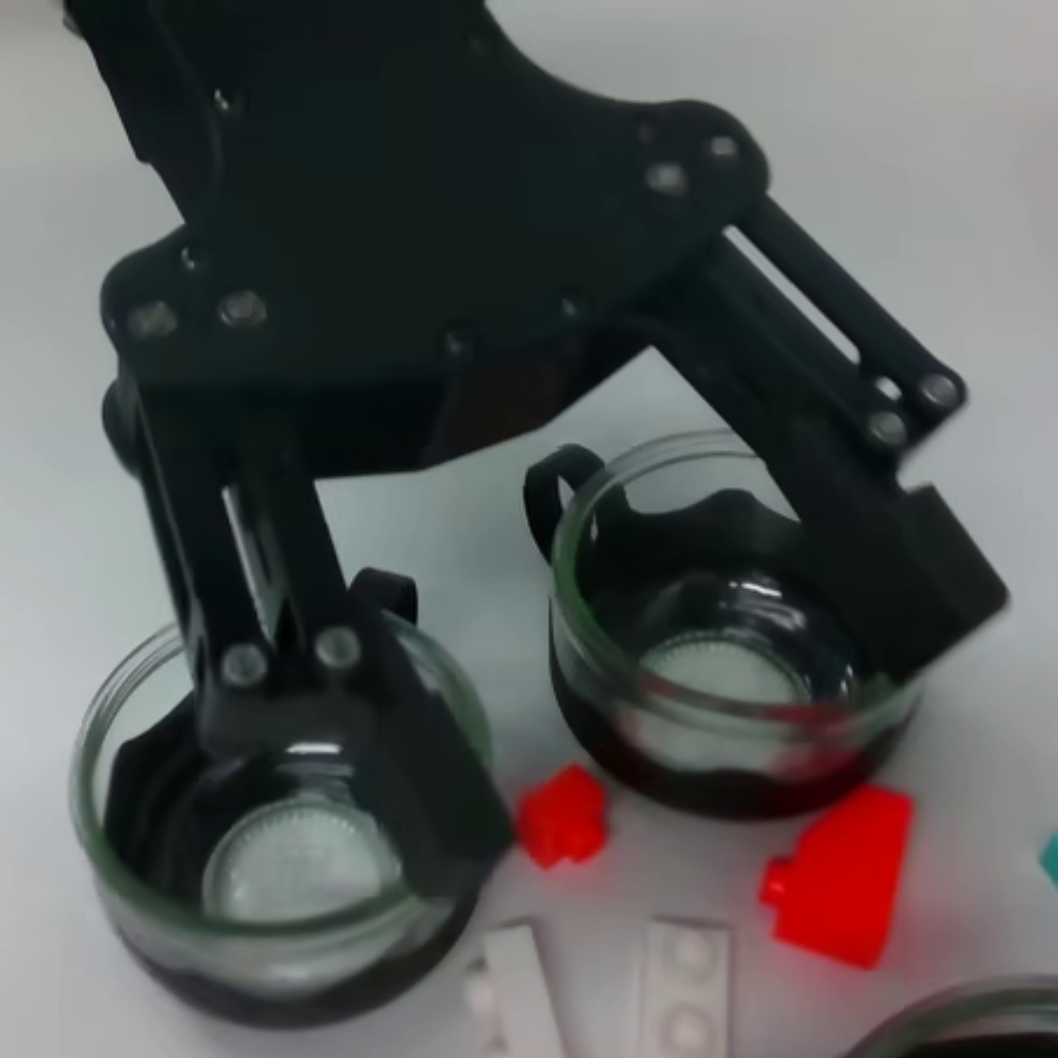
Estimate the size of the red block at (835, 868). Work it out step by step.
True size: about 3.1 cm
Edges: (815, 950), (854, 792)
Apparent size = sqrt((854 - 815)^2 + (950 - 792)^2) = 163 px
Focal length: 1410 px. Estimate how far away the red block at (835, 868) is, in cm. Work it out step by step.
Depth = focal length * true size / apparent size = 1410 * 3.1 / 163 = 26.8 cm
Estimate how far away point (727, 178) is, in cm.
20.2
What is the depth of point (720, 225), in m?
0.201
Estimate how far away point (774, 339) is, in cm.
21.1
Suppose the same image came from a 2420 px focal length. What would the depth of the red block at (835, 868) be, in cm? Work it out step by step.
Depth = focal length * true size / apparent size = 2420 * 3.1 / 163 = 46.0 cm
